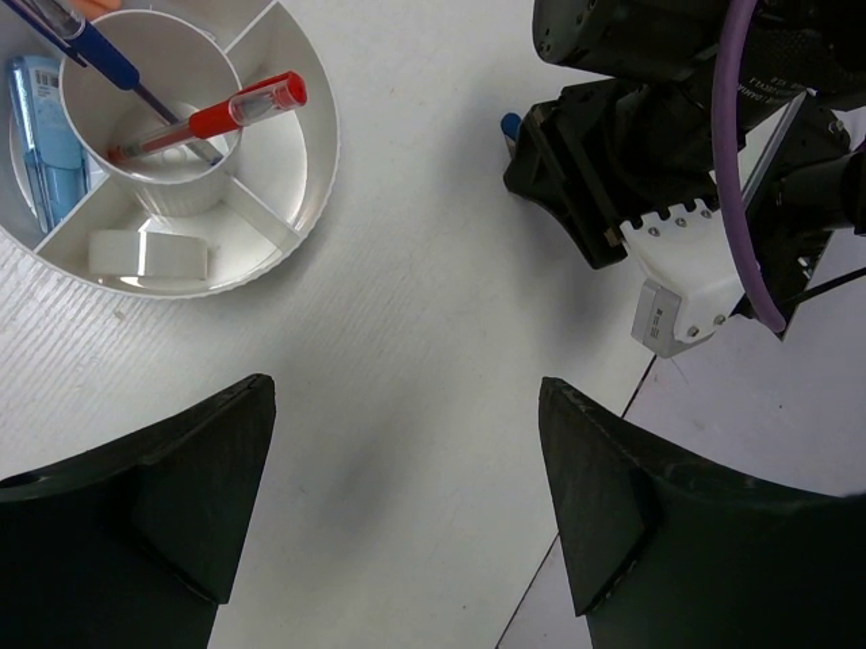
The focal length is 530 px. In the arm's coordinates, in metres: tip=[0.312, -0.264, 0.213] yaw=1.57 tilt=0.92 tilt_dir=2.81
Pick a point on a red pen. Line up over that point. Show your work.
Red pen: at (275, 95)
Spot straight below the gripper: (292, 347)
Offset right in the image ≈ -0.029 m
Offset up in the image ≈ 0.094 m
Image right, in the arm's axes = (cos(yaw), sin(yaw)) = (cos(1.57), sin(1.57)) = (0.001, 1.000)
Image up, in the arm's axes = (-sin(yaw), cos(yaw)) = (-1.000, 0.001)
Move = offset right × image right + offset up × image up = -0.029 × (0.001, 1.000) + 0.094 × (-1.000, 0.001) = (-0.094, -0.029) m
Goal = tip + move = (0.312, -0.264) + (-0.094, -0.029) = (0.218, -0.293) m
Distance to move = √((-0.094)² + (-0.029)²) = 0.098 m
Already lined up (within 0.02 m)? 0.098 ≥ 0.02, so no
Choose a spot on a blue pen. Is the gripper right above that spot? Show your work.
Blue pen: at (68, 23)
Spot straight below the gripper: (292, 347)
Offset right in the image ≈ -0.090 m
Offset up in the image ≈ 0.110 m
Image right, in the arm's axes = (cos(yaw), sin(yaw)) = (cos(1.57), sin(1.57)) = (0.001, 1.000)
Image up, in the arm's axes = (-sin(yaw), cos(yaw)) = (-1.000, 0.001)
Move = offset right × image right + offset up × image up = -0.090 × (0.001, 1.000) + 0.110 × (-1.000, 0.001) = (-0.110, -0.090) m
Goal = tip + move = (0.312, -0.264) + (-0.110, -0.090) = (0.202, -0.354) m
Distance to move = √((-0.110)² + (-0.090)²) = 0.142 m
Lined up (within 0.02 m)? 0.142 ≥ 0.02, so no
